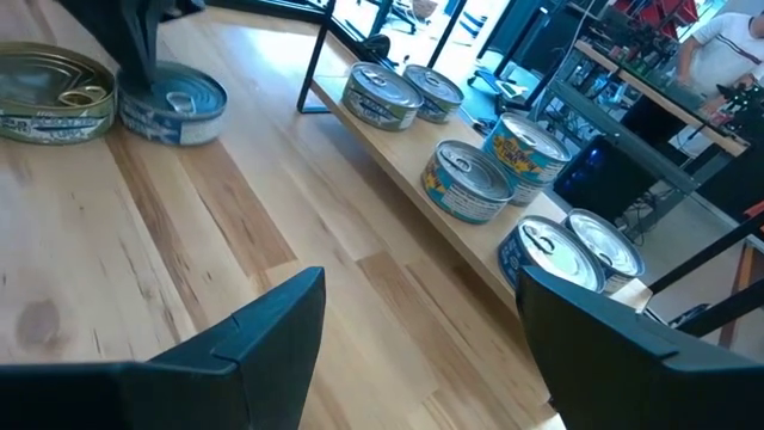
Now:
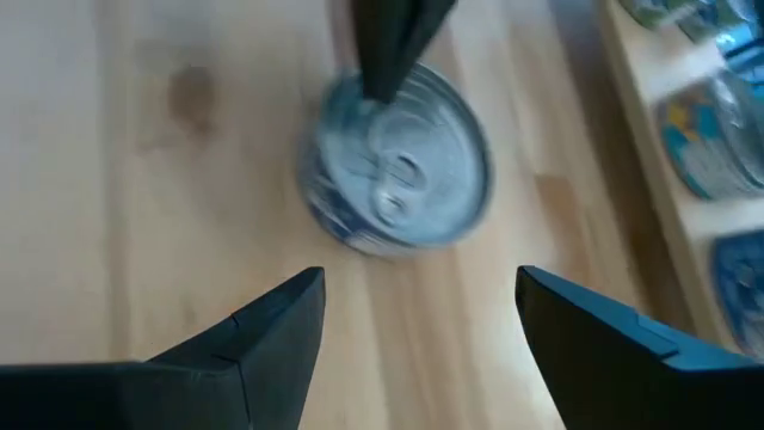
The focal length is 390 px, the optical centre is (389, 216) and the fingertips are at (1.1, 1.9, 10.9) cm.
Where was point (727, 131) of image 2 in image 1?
[457, 177]
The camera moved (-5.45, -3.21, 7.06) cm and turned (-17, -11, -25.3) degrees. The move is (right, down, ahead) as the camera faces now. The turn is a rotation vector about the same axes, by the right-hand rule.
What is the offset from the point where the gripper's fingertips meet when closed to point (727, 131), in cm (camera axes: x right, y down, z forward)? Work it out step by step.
Same point in image 1: (457, 177)
Lens distortion: small
With the camera's turn undone = (457, 177) rotated by (17, 11, 25.3) degrees = (582, 107)
Parallax in x = 582 - 727 = -145 px
Pixels from centre = 582 - 389 = 193 px
Depth = (focal length * move right - pixels from centre * move ahead) / parallax = (390 * (-5.45) - 193 * 7.06) / (-145) = (-2125.5 - 1362.58) / (-145) = -3488.08 / (-145) = 24.1 cm
Right of the camera ≈ 21.2 cm
Down from the camera ≈ -5.3 cm
From the fingertips = (right, down, depth) - fingertips = (21.2, -5.3, 24.1) - (1.1, 1.9, 10.9) = (20.1, -7.2, 13.2) cm
Would the fingertips close on that exact spot? no
